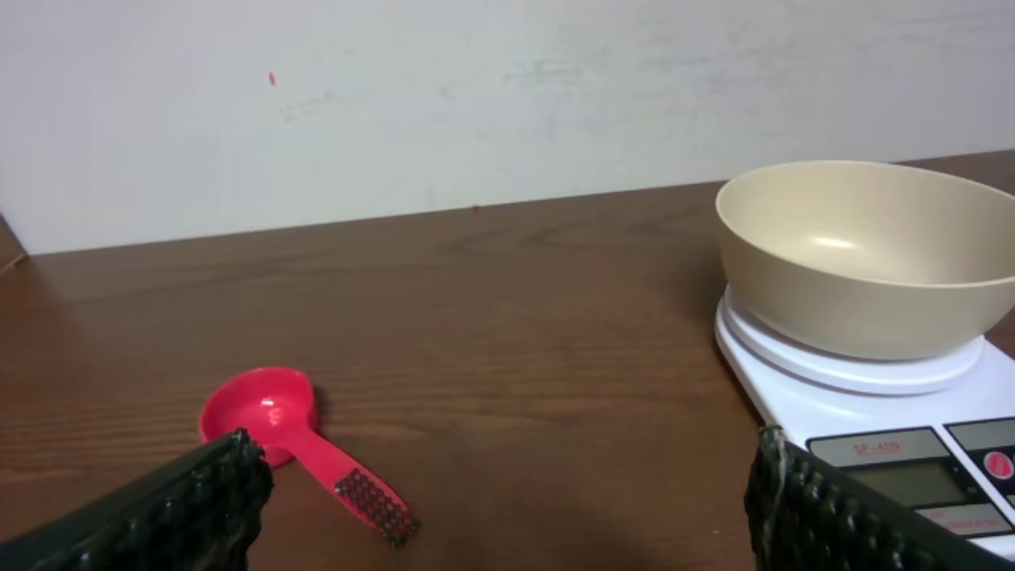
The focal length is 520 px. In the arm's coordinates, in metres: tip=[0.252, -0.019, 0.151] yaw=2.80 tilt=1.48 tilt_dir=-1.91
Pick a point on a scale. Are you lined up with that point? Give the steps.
Scale: at (904, 421)
Going straight down, the gripper lands: below the picture
Error right in the picture ≈ 0.193 m
Error up in the picture ≈ 0.128 m
Picture right, in the arm's axes = (cos(yaw), sin(yaw)) = (cos(2.80), sin(2.80)) = (-0.942, 0.335)
Picture up, in the arm's axes = (-sin(yaw), cos(yaw)) = (-0.335, -0.942)
Move = error right * picture right + error up * picture up = 0.193 * (-0.942, 0.335) + 0.128 * (-0.335, -0.942) = (-0.225, -0.056) m
Target = tip + move = (0.252, -0.019) + (-0.225, -0.056) = (0.027, -0.075) m
Length of the move = sqrt((-0.225)^2 + (-0.056)^2) = 0.232 m
Lined up (within 0.02 m)? 0.232 >= 0.02, so no
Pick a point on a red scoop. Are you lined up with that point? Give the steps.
Red scoop: at (262, 403)
Going straight down, the gripper lands: below the picture
Error right in the picture ≈ -0.176 m
Error up in the picture ≈ 0.182 m
Picture right, in the arm's axes = (cos(yaw), sin(yaw)) = (cos(2.80), sin(2.80)) = (-0.942, 0.335)
Picture up, in the arm's axes = (-sin(yaw), cos(yaw)) = (-0.335, -0.942)
Move = error right * picture right + error up * picture up = -0.176 * (-0.942, 0.335) + 0.182 * (-0.335, -0.942) = (0.105, -0.230) m
Target = tip + move = (0.252, -0.019) + (0.105, -0.230) = (0.357, -0.249) m
Length of the move = sqrt(0.105^2 + (-0.230)^2) = 0.253 m
Lined up (within 0.02 m)? 0.253 >= 0.02, so no
